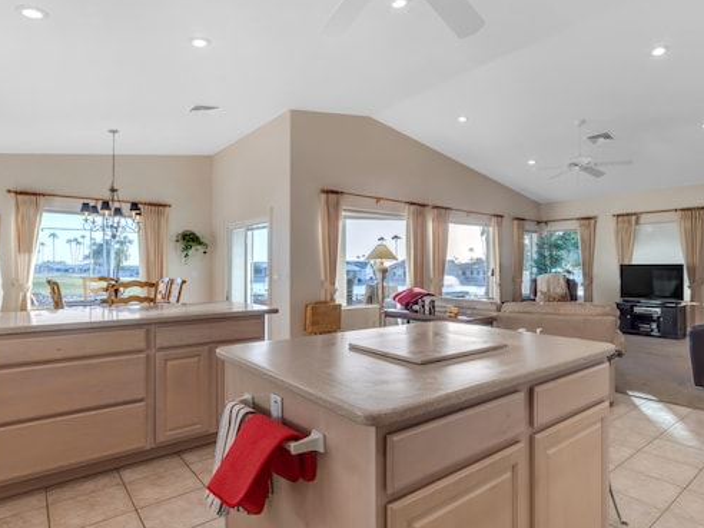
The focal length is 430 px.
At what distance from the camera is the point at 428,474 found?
1.12 m

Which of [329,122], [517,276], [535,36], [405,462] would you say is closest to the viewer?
[405,462]

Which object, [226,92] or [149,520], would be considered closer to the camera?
[149,520]

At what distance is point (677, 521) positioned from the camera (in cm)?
206

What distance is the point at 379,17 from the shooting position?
345 cm

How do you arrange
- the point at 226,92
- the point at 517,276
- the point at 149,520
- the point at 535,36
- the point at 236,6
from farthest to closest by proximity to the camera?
1. the point at 517,276
2. the point at 226,92
3. the point at 535,36
4. the point at 236,6
5. the point at 149,520

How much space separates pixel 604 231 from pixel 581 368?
7.85 metres

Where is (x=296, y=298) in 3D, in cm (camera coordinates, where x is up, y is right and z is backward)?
(-43, -68, -548)

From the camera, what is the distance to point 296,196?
18.1ft

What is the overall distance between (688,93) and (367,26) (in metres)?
3.77

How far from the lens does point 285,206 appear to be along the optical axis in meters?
5.53

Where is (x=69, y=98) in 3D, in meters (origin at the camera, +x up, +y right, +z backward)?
(1.64, -2.77, -4.39)

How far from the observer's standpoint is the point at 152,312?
2948 millimetres

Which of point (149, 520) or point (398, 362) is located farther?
point (149, 520)

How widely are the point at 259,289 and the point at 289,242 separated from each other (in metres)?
1.39

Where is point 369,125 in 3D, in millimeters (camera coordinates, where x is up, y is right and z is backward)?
(2033, 275, -6273)

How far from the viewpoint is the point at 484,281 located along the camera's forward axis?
8330 mm

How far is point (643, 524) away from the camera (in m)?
2.04

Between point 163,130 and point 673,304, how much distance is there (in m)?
8.34

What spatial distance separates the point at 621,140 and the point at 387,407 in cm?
653

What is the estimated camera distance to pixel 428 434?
111cm

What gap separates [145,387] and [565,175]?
7421 mm

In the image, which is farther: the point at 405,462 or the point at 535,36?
the point at 535,36
